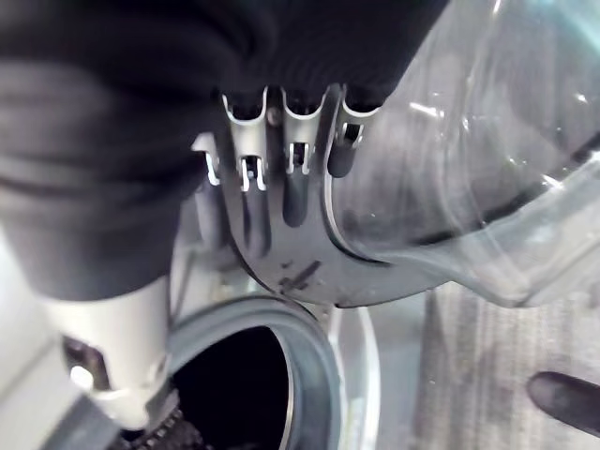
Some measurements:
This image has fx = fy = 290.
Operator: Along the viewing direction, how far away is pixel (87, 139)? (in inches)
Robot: 2.0
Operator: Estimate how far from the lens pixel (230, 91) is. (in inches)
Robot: 2.6
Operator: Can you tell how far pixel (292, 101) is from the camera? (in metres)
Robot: 0.110
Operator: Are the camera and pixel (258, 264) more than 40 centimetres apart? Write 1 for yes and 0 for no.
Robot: 0
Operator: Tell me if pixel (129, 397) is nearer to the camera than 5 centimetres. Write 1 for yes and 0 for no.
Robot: 0
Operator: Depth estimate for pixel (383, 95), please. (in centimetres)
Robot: 9.6
